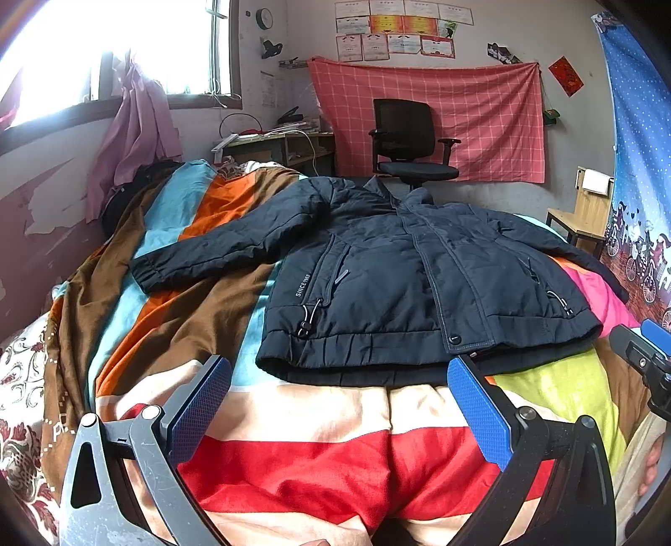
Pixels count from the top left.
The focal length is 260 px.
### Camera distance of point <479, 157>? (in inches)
62.2 inches

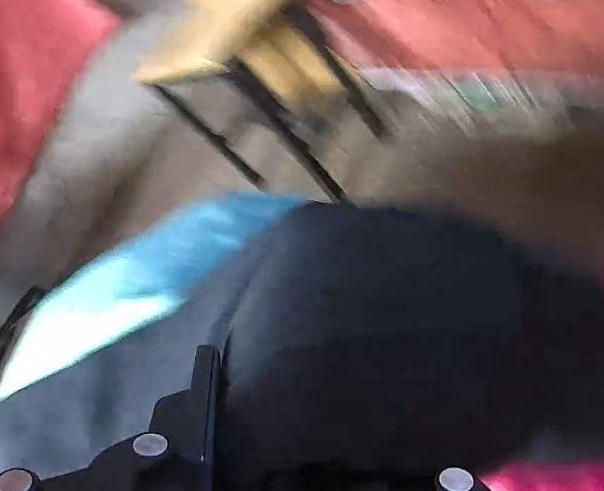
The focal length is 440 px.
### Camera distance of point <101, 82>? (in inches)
57.3 inches

